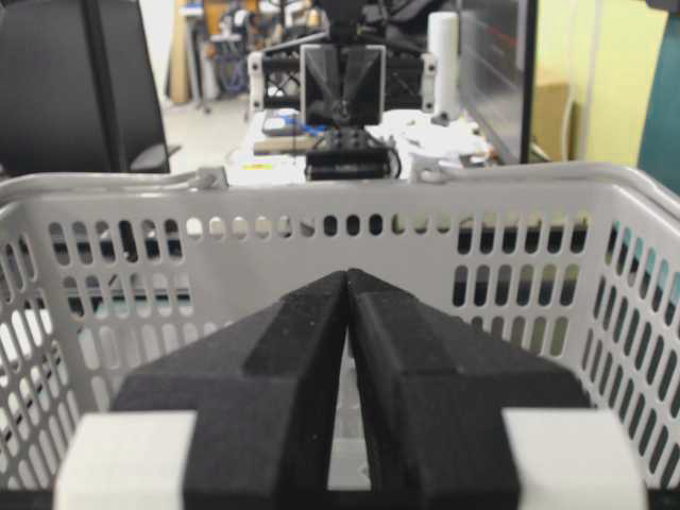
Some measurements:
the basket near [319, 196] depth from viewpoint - 0.405 meters
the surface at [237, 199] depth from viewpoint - 0.406 meters
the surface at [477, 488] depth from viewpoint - 0.070 meters
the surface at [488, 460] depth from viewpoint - 0.075 meters
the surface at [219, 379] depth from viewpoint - 0.085 meters
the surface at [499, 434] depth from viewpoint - 0.077 meters
